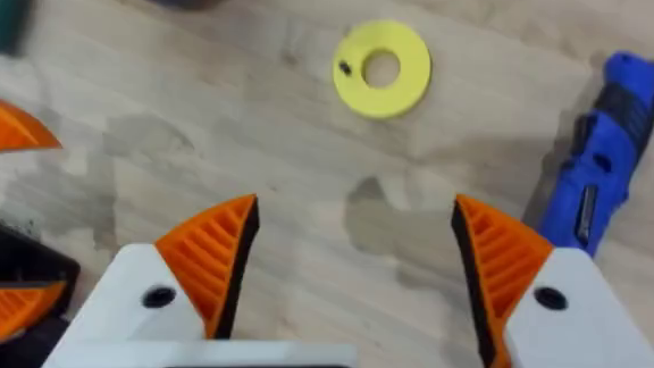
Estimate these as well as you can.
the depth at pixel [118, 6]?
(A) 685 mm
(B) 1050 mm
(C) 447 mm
(C)
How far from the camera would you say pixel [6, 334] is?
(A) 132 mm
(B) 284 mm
(B)
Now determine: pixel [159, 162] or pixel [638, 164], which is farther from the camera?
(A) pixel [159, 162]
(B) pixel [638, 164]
(A)
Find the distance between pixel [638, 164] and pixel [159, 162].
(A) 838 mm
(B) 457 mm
(B)
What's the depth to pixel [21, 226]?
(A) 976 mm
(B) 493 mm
(B)
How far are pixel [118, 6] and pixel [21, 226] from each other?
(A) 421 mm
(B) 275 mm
(B)
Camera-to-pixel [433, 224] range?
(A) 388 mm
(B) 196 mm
(A)
